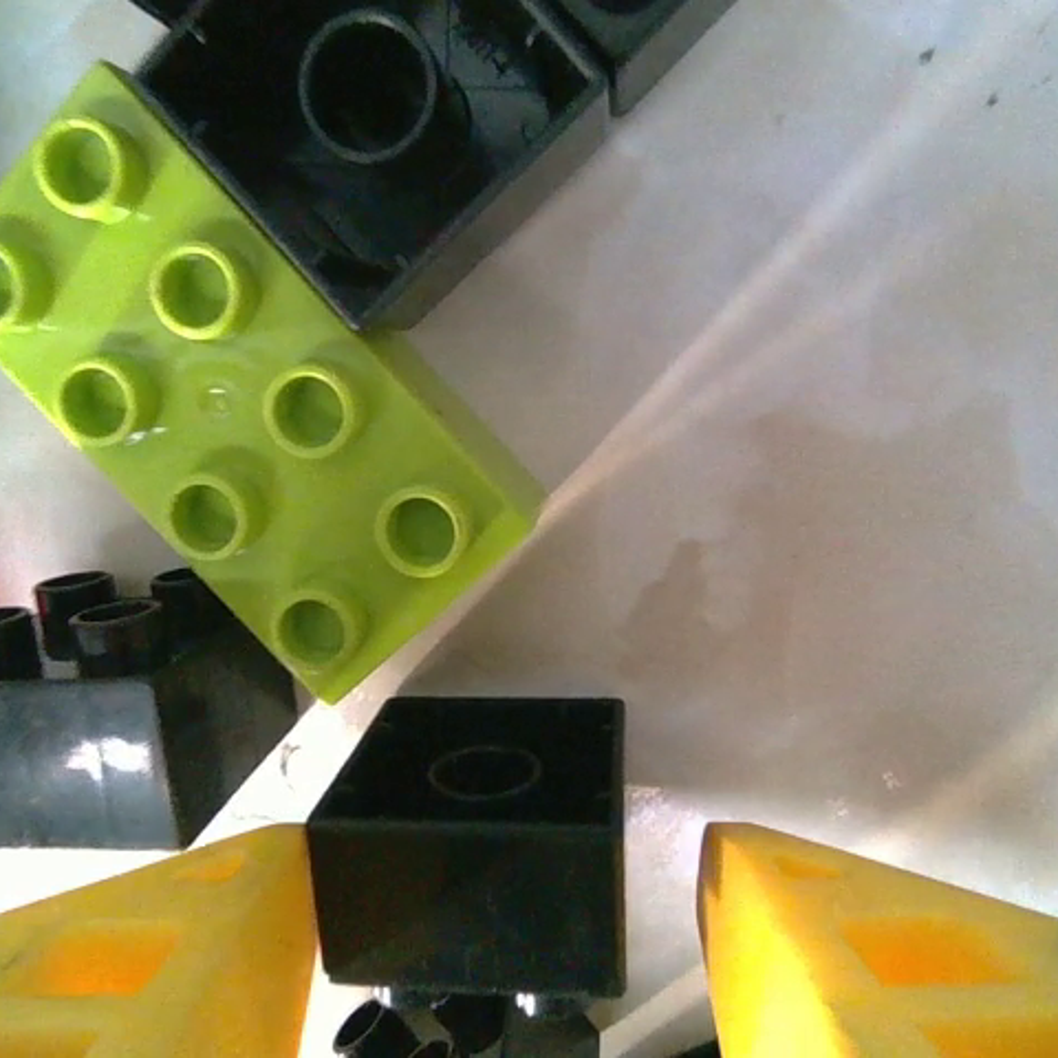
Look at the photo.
Input: What's the minimum gripper opening that fits around the black brick seen at column 461, row 805? Reply in plain English.
Output: The black brick seen at column 461, row 805: about 3.0 centimeters.
Input: Please estimate how far the black brick seen at column 461, row 805 lies from the glossy bench seen at column 858, row 441. Reply in plain English.
Output: It comes to 6.1 centimeters.
